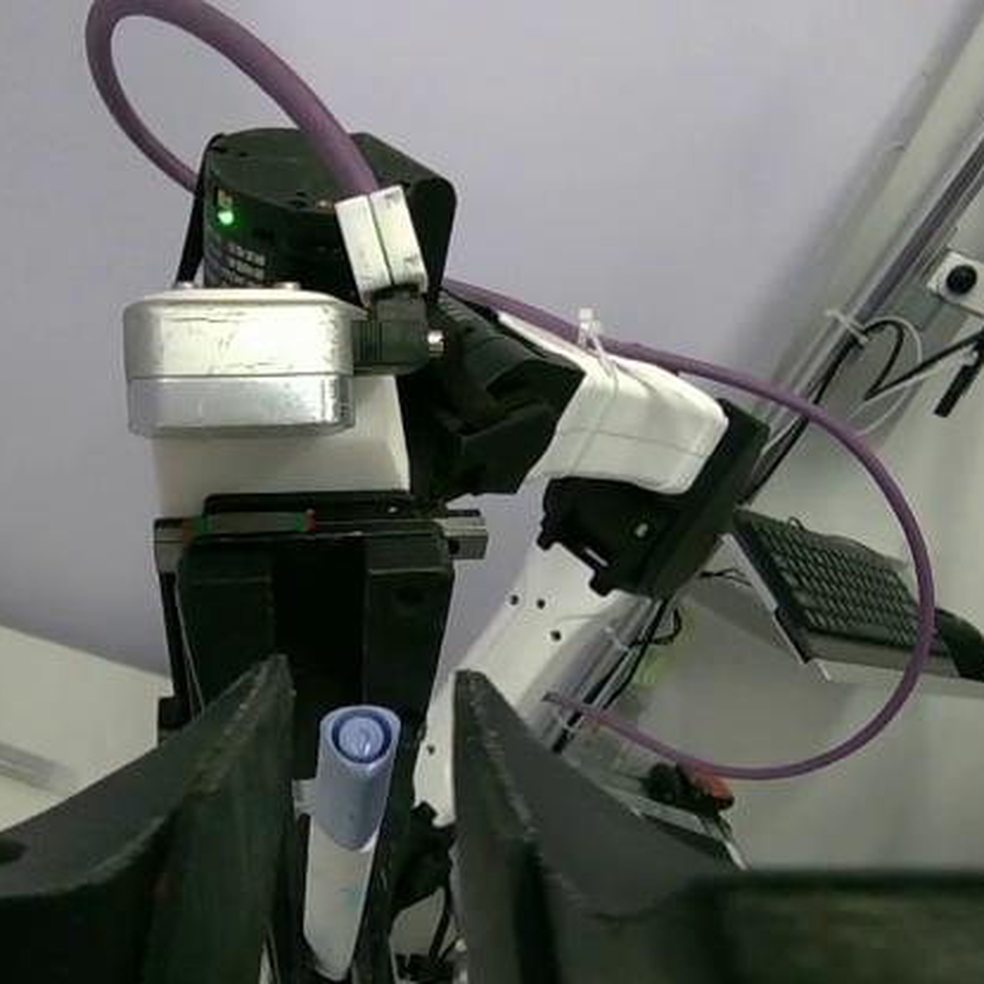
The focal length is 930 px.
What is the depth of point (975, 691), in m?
0.923
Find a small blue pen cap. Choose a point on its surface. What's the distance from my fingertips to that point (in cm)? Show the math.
Where the fingertips would meet: pixel (369, 685), depth ≈ 14.9 cm
Small blue pen cap: pixel (359, 736), depth ≈ 14.2 cm
Forward = object depth - fingertip depth = 14.2 - 14.9 = -0.7 cm
Right of the fingertips ≈ -0.1 cm
Down from the fingertips ≈ 0.7 cm
Distance = √(forward² + right² + down²) = √((-0.7)² + (-0.1)² + 0.7²) = 1.0 cm
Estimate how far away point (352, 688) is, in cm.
23.5
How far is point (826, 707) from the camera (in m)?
1.168
